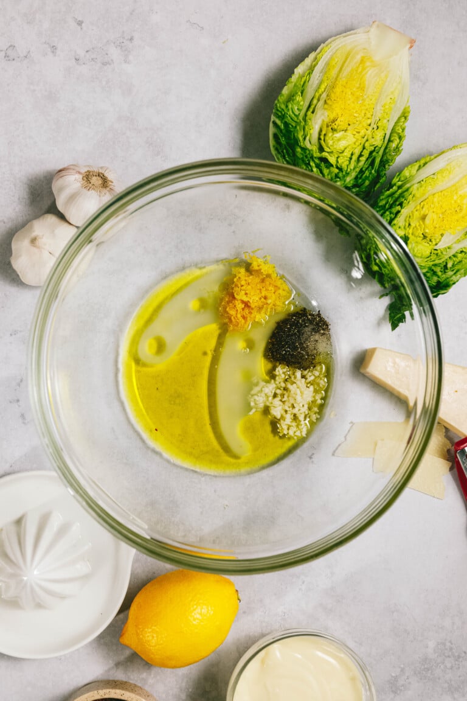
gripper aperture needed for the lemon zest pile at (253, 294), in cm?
5.0 centimeters
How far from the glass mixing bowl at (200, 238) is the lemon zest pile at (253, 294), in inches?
2.1 inches
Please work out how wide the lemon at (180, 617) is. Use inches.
2.3 inches
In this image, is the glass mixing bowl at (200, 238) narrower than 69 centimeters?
Yes
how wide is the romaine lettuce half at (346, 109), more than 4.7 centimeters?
Yes
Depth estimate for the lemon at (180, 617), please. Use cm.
54.4 centimeters
